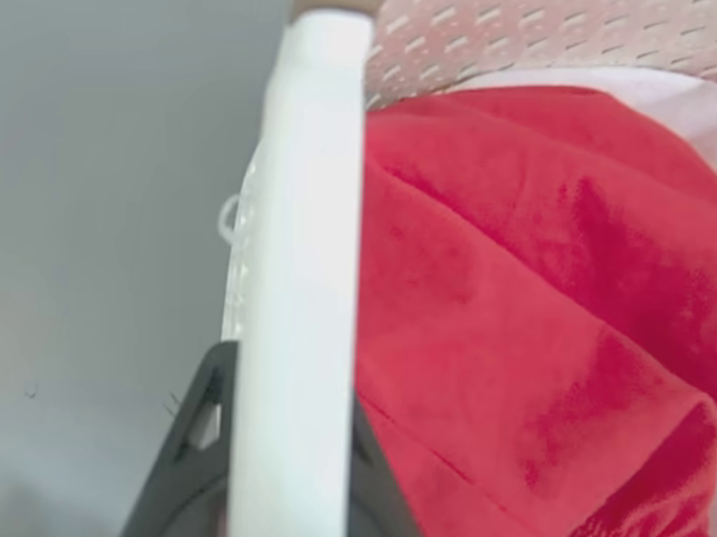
(1) i need the depth for pixel 46,118
Answer in centimetres.
Solution: 22 centimeters
(2) Estimate the distance between the camera and pixel 150,150. Answer in centimetres.
Solution: 23 centimeters
(3) Which is farther out, pixel 705,430 or pixel 34,278?
Solution: pixel 34,278
(4) Which is nearer in depth, pixel 30,230 or pixel 567,407?
Solution: pixel 567,407
